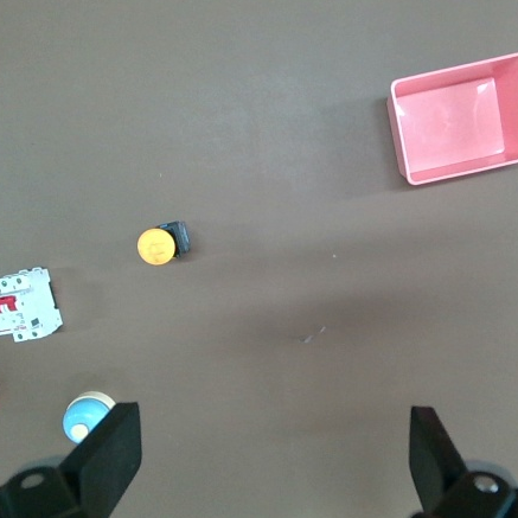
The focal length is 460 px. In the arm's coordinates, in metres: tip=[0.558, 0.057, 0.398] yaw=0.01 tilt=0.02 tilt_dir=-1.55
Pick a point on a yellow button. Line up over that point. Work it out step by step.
Yellow button: pixel (155, 242)
Going straight down, the gripper lands at: (297, 255)
Gap right in the image ≈ -0.147 m
Gap up in the image ≈ 0.026 m
Image right, in the arm's axes = (cos(yaw), sin(yaw)) = (cos(0.01), sin(0.01)) = (1.000, 0.010)
Image up, in the arm's axes = (-sin(yaw), cos(yaw)) = (-0.010, 1.000)
Move = gap right × image right + gap up × image up = -0.147 × (1.000, 0.010) + 0.026 × (-0.010, 1.000) = (-0.147, 0.025) m
Goal = tip + move = (0.558, 0.057) + (-0.147, 0.025) = (0.411, 0.082) m
Length of the move = √((-0.147)² + 0.025²) = 0.149 m
Lined up already (within 0.02 m)? 0.149 ≥ 0.02, so no
